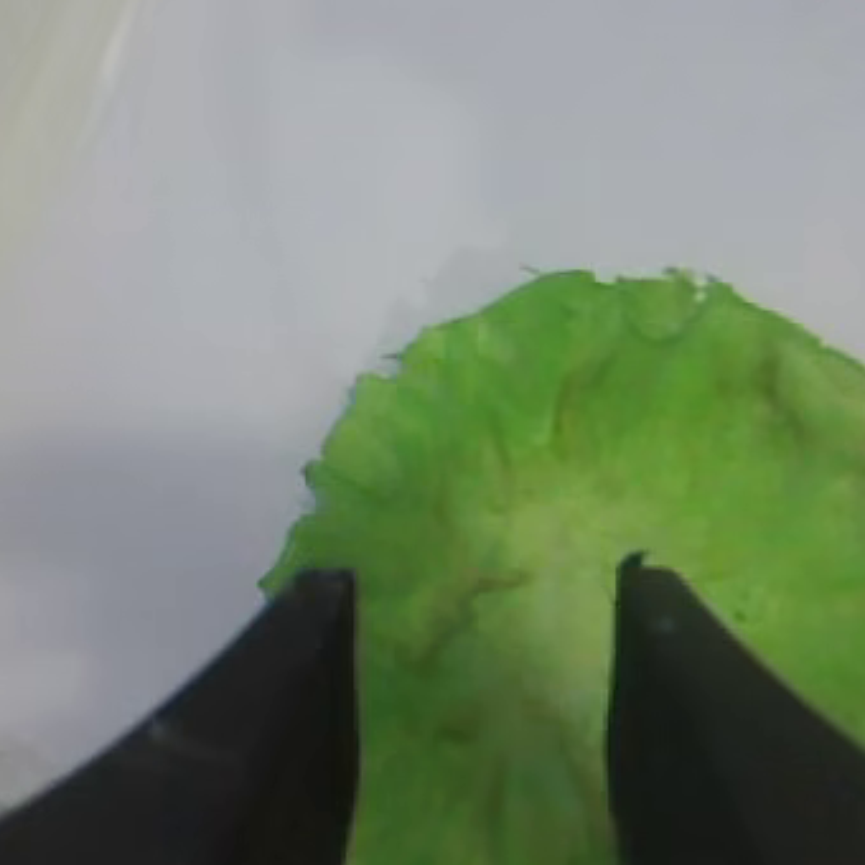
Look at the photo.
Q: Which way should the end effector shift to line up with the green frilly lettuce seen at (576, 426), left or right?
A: Hmm, right.
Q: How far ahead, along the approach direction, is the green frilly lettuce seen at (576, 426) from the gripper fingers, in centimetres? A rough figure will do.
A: 8 cm in the pointing direction.
